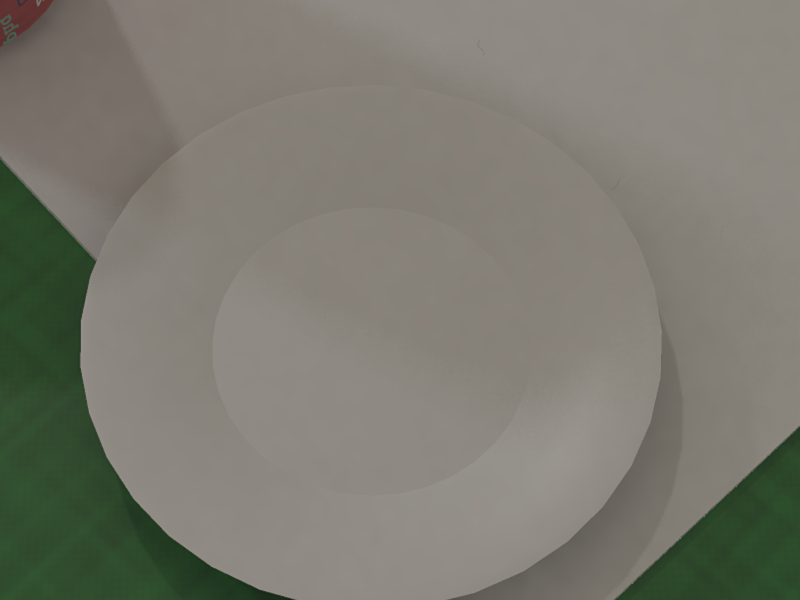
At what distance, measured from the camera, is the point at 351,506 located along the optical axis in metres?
0.434

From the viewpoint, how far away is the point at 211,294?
463 mm

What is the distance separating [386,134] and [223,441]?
10.5 centimetres

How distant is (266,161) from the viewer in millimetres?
476

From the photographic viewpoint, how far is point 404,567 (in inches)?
16.50

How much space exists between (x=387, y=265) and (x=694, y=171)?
0.099 m

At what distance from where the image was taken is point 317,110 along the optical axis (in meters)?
0.481

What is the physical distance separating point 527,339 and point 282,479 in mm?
80

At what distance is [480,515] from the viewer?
42.9cm

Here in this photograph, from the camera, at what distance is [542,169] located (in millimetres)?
474

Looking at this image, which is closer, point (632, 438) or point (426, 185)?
point (632, 438)

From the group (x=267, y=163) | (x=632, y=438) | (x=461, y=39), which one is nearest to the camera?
(x=632, y=438)

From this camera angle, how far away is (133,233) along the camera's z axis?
460mm

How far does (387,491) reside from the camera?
439 mm

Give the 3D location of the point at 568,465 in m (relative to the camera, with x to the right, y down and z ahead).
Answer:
(0.045, 0.044, 0.434)

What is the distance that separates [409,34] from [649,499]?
0.547 ft

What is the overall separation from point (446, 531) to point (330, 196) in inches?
4.30

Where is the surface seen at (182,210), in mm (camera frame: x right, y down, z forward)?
(-62, -26, 466)

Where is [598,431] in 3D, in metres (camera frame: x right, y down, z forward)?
(0.053, 0.035, 0.438)

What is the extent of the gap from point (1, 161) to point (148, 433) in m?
0.109

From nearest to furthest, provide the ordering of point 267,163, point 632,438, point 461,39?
point 632,438 < point 267,163 < point 461,39

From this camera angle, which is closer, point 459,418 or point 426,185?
point 459,418
